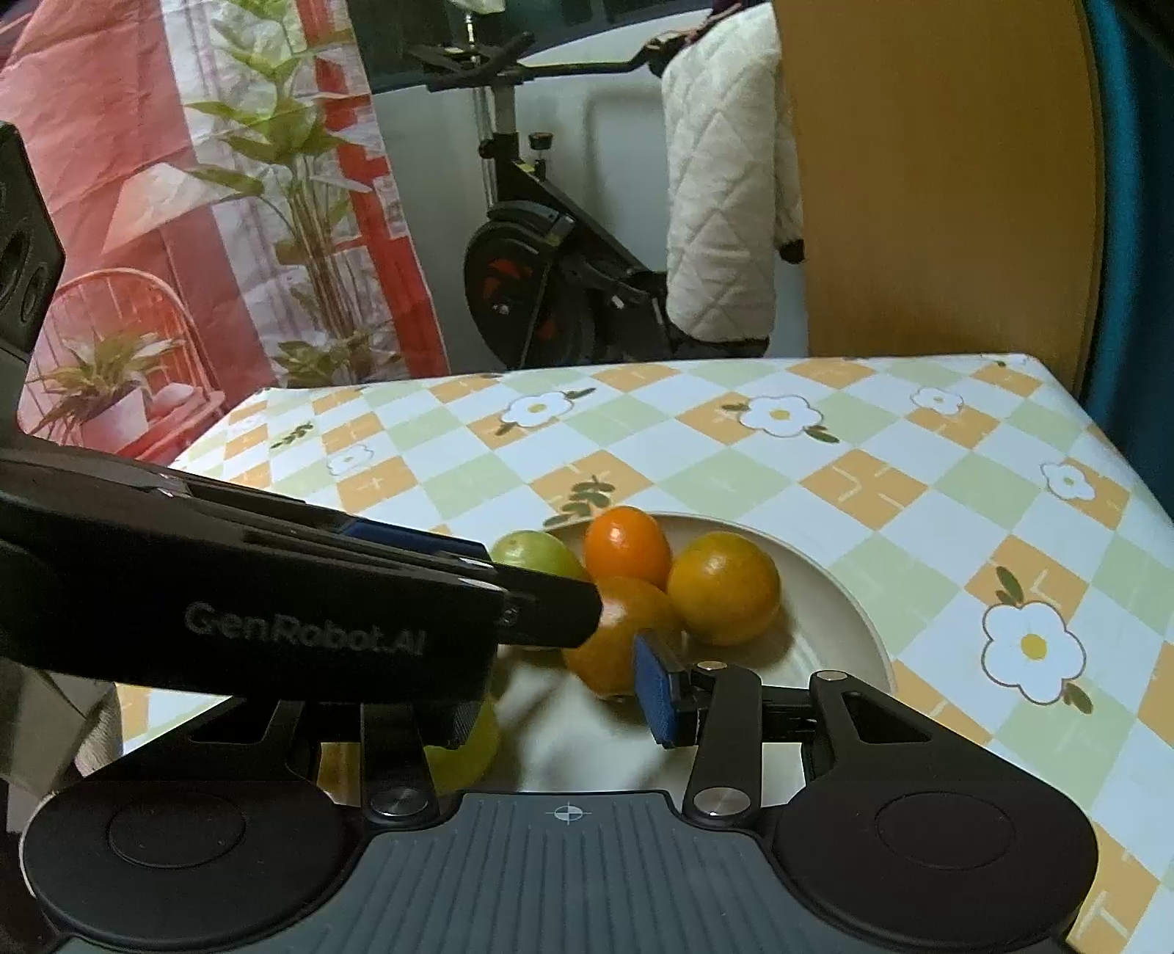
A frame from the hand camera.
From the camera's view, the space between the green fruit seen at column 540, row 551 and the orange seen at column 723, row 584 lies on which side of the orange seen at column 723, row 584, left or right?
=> left
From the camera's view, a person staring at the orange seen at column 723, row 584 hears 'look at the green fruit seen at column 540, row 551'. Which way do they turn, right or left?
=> left
